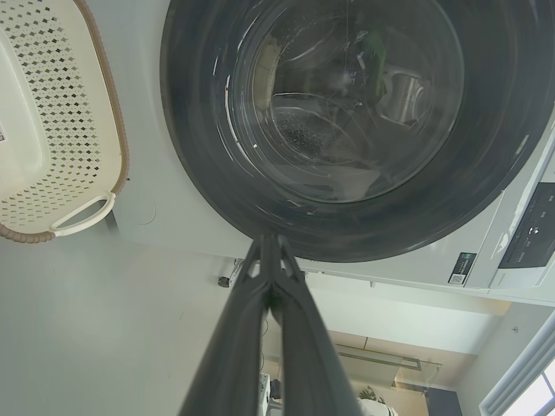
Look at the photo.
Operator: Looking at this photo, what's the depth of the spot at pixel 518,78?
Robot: From the viewpoint of this photo, the spot at pixel 518,78 is 0.302 m away.
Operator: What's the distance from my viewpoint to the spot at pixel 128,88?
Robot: Relative to the camera, the spot at pixel 128,88 sits at a depth of 0.407 m.
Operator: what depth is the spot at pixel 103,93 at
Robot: From the viewpoint of this photo, the spot at pixel 103,93 is 0.383 m away.
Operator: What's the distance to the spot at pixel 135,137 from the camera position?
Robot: The depth of the spot at pixel 135,137 is 0.442 m.
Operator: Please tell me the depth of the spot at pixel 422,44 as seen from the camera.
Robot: From the lens, the spot at pixel 422,44 is about 0.344 m away.
